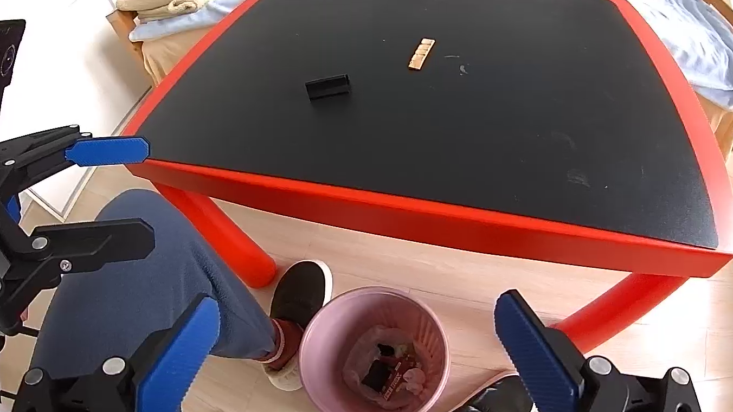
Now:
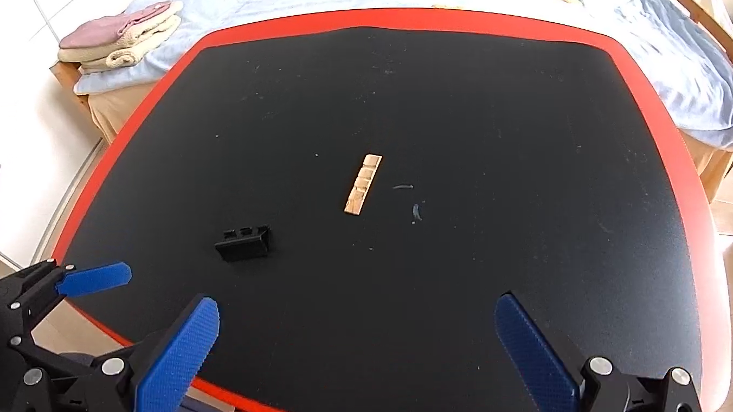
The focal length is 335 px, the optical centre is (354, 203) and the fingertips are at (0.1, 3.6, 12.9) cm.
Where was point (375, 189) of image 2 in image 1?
[432, 56]
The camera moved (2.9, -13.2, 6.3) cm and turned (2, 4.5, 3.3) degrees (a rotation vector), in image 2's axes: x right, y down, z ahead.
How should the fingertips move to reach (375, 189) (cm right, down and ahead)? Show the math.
In image 1: (432, 56)
Lens distortion: too large to triangulate
Depth by eye: about 26.3 cm
Right of the camera = (x - centre x) * depth / focal length = (375 - 354) * 26.3 / 335 = 1.6 cm
Down from the camera = (y - centre y) * depth / focal length = (189 - 203) * 26.3 / 335 = -1.1 cm
Offset = (right, down, depth) - fingertips = (1.6, -1.1, 26.3) - (0.1, 3.6, 12.9) = (1.5, -4.7, 13.4) cm
Between the fingers? no
